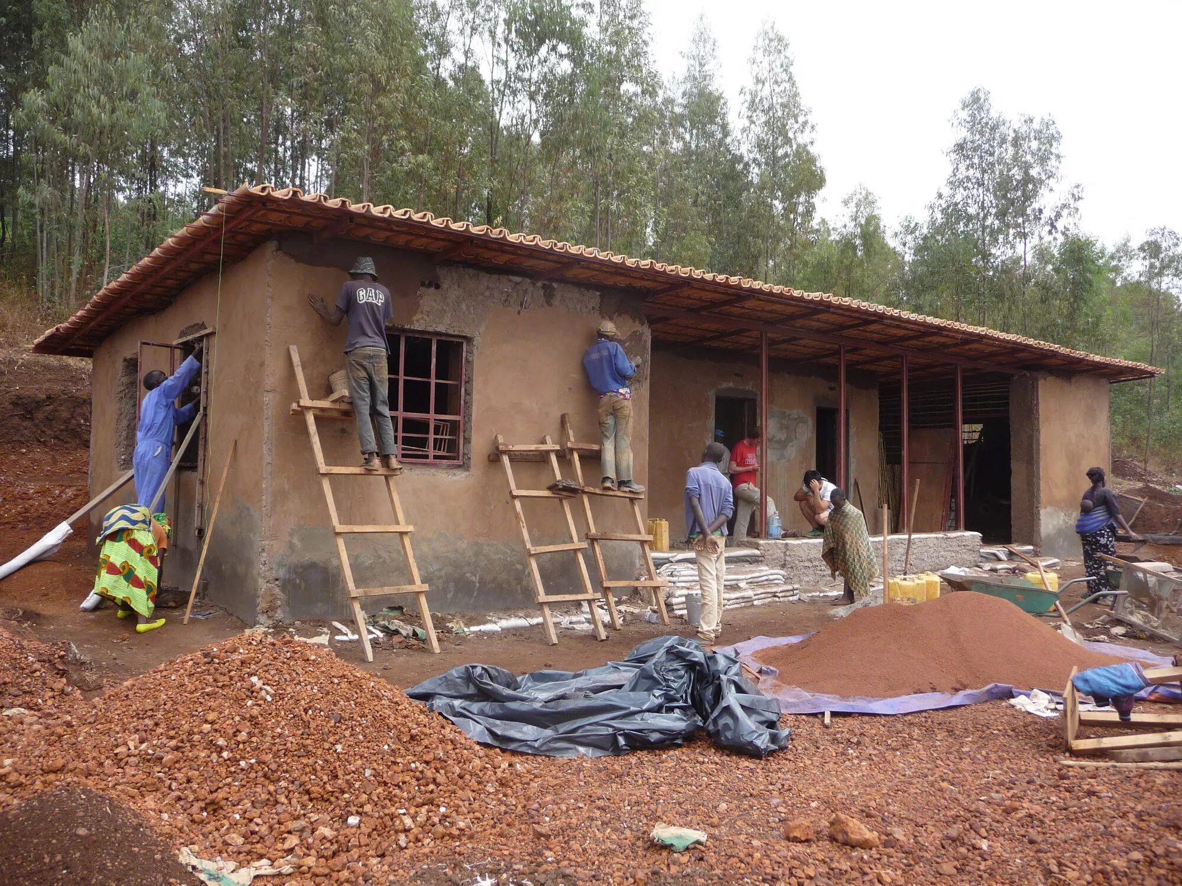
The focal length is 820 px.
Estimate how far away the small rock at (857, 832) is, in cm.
316.4
